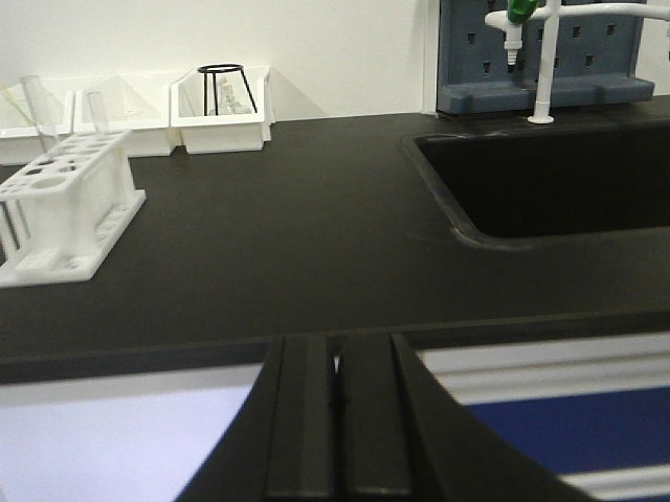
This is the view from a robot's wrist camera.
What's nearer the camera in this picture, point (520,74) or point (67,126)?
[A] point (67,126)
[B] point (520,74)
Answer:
[A] point (67,126)
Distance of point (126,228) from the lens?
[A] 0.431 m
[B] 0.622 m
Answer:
[B] 0.622 m
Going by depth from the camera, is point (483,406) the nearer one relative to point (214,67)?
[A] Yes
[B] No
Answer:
[A] Yes
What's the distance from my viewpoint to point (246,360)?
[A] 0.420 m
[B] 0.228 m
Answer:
[A] 0.420 m
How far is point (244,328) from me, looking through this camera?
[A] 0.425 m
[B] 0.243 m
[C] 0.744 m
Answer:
[A] 0.425 m
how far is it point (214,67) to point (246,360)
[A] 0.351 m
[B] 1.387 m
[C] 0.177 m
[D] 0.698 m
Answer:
[D] 0.698 m
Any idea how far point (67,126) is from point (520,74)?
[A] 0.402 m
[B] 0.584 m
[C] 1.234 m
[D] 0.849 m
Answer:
[D] 0.849 m
